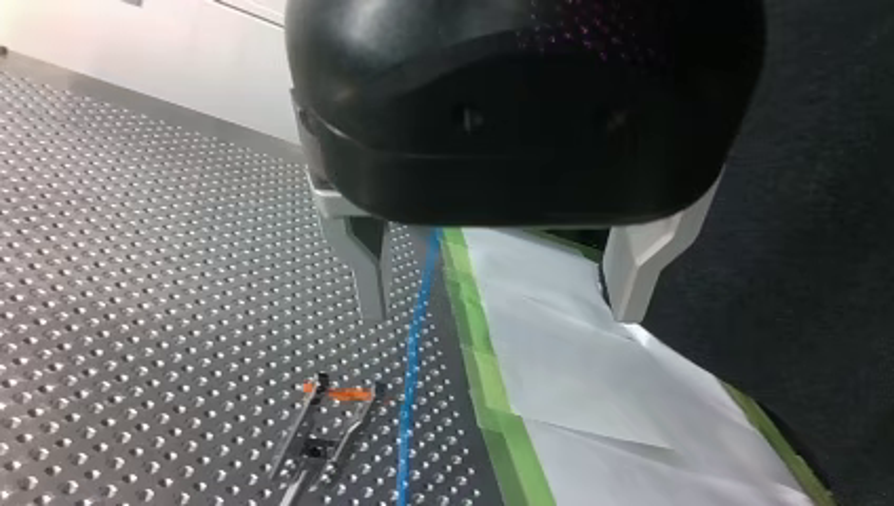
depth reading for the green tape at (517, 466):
537 millimetres
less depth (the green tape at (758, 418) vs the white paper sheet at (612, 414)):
the white paper sheet
